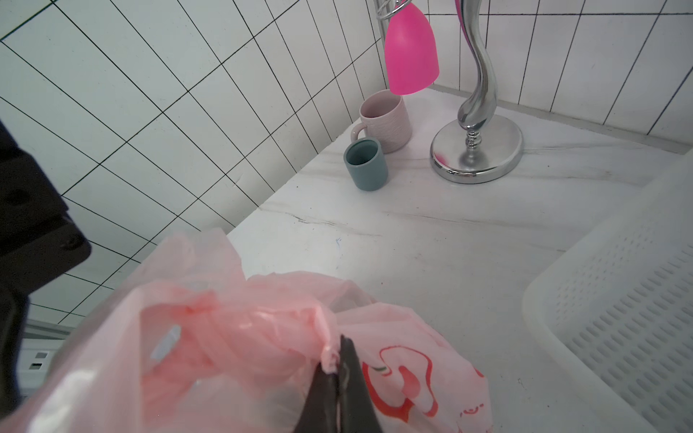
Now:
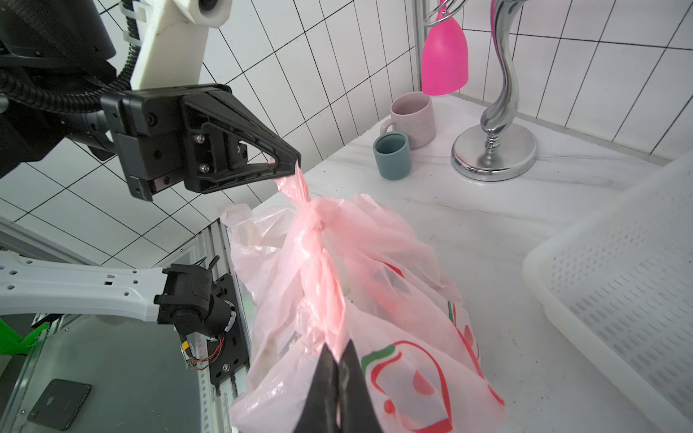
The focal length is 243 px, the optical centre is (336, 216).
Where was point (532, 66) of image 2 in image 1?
[509, 48]
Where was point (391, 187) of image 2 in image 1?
[369, 199]
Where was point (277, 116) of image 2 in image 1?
[235, 133]
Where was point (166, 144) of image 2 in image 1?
moved
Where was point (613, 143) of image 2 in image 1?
[604, 125]
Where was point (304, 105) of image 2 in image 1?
[265, 117]
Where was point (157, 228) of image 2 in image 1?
[117, 274]
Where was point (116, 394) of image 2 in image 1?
out of view
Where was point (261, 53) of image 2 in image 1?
[206, 67]
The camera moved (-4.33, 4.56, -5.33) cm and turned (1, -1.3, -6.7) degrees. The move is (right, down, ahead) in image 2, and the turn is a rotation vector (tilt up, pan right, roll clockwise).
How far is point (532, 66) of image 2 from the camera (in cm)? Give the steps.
Same point in image 1: (509, 48)
Lens distortion: small, but non-square pixels can throw off triangulation
Estimated depth ~ 48.9 cm
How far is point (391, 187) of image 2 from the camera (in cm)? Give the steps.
Same point in image 1: (369, 199)
Lens distortion: small
Without the rotation = (369, 199) rotated by (-1, 1.3, 6.7) degrees = (376, 207)
Disparity in y = 207 - 187 = 20 px
Pixels from centre = 207 - 216 = -9 px
Depth = (focal length * move down - pixels from centre * move ahead) / disparity = (243 * 4.56 - (-9) * (-5.33)) / 20 = (1108.08 - 47.97) / 20 = 1060.11 / 20 = 53.0 cm
